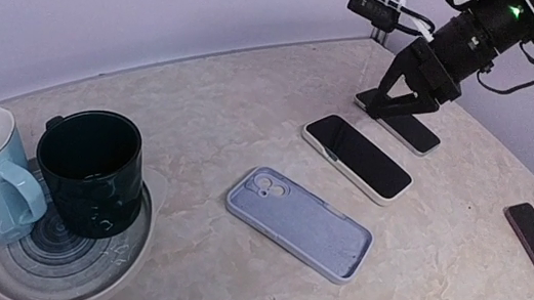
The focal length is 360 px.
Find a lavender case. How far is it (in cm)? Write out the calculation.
Pixel: (331, 243)
Opposite edges: (240, 182), (361, 263)
Apparent size = sqrt((361 - 240)**2 + (263 - 182)**2) = 146 px
Actual size ~ 15.4 cm
Depth = focal length * actual size / apparent size = 360 * 15.4 / 146 = 38.0 cm
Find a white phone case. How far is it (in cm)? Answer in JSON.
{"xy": [350, 174], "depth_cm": 41.7}
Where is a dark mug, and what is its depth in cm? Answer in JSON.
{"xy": [88, 148], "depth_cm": 32.7}
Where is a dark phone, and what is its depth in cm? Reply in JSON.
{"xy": [345, 143], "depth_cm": 44.7}
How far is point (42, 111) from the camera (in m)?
0.453
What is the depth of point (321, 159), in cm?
44.0
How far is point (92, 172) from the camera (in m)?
0.346
